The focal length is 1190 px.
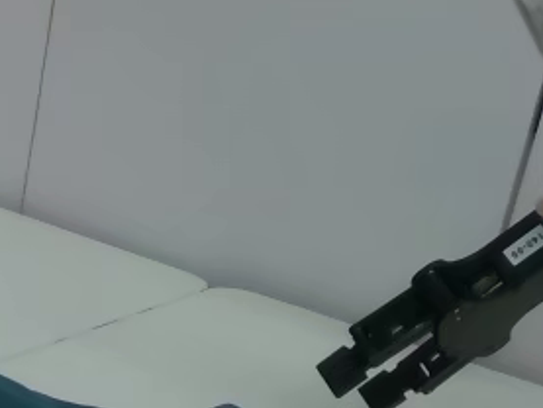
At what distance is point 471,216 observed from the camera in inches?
33.85

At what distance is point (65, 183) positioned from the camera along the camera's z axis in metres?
0.982

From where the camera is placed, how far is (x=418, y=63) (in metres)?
0.865

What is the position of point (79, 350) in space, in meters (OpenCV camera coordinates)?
(-0.114, 0.087, 0.701)

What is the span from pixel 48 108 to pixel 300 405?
40.0 cm

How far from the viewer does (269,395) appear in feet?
2.297

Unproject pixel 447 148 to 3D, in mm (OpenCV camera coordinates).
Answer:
(123, -38, 862)

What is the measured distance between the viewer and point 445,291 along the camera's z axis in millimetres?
598

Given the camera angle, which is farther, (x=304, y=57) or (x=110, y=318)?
(x=304, y=57)

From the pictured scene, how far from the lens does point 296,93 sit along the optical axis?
899 millimetres

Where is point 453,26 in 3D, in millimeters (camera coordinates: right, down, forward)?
(124, -121, 854)

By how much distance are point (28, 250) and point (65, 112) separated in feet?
0.449

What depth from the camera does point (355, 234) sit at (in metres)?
0.892

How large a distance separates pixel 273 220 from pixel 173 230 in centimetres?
8.6

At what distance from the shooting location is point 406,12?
864 millimetres

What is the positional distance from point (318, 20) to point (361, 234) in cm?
15.9

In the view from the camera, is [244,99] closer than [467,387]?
No

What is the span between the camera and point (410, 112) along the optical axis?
2.853ft

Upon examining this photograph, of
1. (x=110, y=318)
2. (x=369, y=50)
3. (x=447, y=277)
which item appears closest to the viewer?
(x=447, y=277)

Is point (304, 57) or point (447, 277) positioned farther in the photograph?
point (304, 57)

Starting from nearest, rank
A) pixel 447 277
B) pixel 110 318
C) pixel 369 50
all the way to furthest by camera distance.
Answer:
pixel 447 277
pixel 110 318
pixel 369 50

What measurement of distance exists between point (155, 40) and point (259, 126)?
109mm

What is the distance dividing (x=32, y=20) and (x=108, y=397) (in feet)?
1.431
